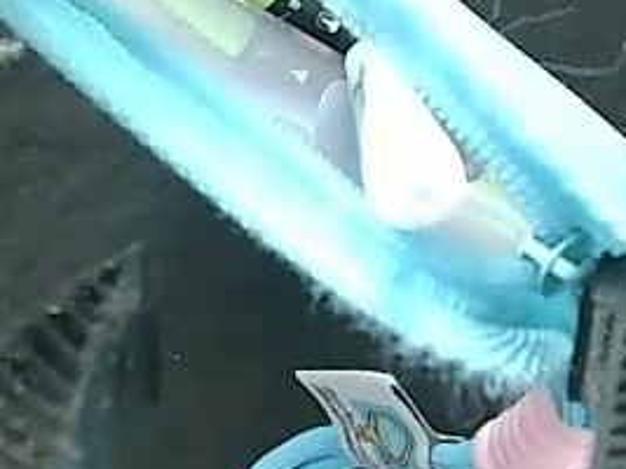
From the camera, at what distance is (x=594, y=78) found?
0.319m

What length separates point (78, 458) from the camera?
3.98 inches

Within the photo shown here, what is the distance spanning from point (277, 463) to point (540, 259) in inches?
4.98

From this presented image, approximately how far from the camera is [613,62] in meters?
0.323

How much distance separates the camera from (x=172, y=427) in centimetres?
25.6

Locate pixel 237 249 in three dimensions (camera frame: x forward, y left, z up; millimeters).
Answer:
(277, 19, -4)

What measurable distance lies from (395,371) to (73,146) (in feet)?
0.336

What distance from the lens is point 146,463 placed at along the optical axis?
25.2cm

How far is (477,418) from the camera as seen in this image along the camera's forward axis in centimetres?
26.9

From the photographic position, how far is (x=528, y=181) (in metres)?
0.135

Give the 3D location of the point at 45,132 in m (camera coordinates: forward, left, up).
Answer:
(0.282, 0.072, 0.027)

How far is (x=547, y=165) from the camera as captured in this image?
5.24 inches

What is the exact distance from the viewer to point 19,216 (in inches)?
10.64

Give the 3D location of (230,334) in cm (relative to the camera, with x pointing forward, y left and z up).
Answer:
(26.7, 2.0, -2.5)

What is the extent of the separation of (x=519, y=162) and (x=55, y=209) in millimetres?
167
